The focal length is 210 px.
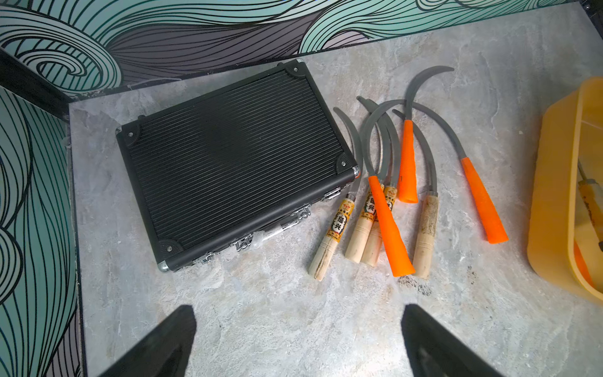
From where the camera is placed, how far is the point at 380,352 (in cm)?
31.5

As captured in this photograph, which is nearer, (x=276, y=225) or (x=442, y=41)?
(x=276, y=225)

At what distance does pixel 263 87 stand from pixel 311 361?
0.39 m

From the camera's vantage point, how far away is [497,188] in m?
0.38

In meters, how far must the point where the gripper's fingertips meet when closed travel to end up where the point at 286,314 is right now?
0.25

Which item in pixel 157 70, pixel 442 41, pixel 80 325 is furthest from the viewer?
pixel 442 41

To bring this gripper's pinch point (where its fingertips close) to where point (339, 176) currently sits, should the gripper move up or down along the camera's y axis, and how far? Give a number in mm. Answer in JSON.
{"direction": "up", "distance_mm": 72}

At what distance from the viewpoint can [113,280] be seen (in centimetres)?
31.2

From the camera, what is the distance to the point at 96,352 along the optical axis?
292mm

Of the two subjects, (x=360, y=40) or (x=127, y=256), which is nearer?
(x=127, y=256)

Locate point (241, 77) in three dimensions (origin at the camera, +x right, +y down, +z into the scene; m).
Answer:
(-0.106, -0.202, 0.400)

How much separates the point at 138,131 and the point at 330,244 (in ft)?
1.02

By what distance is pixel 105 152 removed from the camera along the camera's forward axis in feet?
1.15

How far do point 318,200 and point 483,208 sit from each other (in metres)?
0.29

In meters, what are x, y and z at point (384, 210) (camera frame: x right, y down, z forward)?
(0.132, 0.027, 0.321)

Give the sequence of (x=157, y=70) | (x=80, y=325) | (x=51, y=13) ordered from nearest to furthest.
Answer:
(x=51, y=13) → (x=80, y=325) → (x=157, y=70)

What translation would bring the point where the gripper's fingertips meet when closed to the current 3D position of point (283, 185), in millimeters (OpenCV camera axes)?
(-20, -59, 200)

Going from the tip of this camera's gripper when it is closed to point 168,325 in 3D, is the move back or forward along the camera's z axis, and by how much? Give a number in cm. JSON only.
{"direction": "back", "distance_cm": 1.7}

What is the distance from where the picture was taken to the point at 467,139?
1.314 feet

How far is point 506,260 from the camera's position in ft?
1.17

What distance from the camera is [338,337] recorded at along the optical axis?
316mm

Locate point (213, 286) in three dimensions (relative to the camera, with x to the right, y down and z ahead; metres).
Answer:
(-0.127, 0.133, 0.319)

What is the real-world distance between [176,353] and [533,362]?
20.30 inches

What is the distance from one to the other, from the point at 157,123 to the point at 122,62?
160mm

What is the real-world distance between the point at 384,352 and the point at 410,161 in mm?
286

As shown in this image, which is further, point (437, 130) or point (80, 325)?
point (437, 130)

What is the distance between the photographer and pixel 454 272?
34.7 centimetres
